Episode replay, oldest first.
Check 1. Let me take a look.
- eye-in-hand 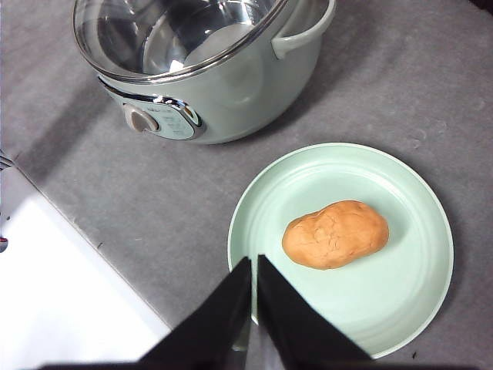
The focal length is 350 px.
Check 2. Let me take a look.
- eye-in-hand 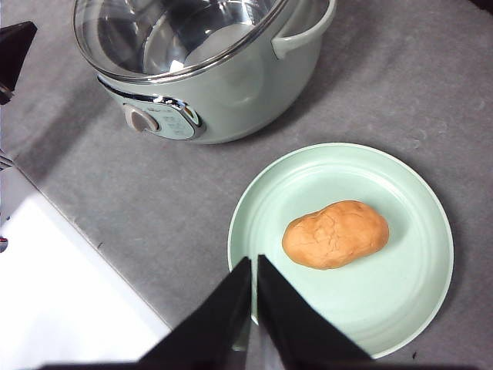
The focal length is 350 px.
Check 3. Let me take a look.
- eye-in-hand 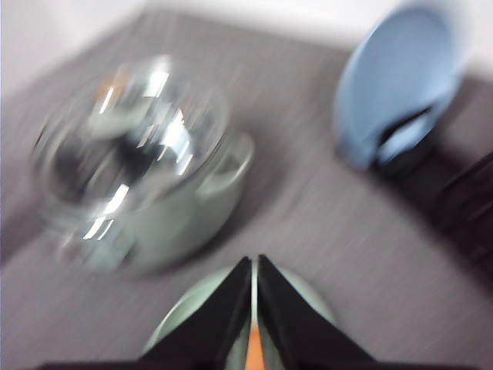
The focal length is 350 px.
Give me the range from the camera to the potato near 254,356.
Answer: Around 32.4 centimeters
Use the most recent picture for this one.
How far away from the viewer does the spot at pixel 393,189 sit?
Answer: Around 46.4 centimeters
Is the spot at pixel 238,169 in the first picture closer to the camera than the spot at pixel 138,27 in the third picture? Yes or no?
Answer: Yes
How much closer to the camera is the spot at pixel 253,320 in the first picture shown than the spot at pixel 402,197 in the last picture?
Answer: 21.5 centimeters
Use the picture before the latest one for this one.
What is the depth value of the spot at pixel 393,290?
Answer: Around 31.0 centimeters
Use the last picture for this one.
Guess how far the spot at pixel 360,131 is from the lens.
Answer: Around 45.5 centimeters
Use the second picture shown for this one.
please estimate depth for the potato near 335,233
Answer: Around 29.4 centimeters
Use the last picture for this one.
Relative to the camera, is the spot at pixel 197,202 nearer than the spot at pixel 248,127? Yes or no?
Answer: Yes
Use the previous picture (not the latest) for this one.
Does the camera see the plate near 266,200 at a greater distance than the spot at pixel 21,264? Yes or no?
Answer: No
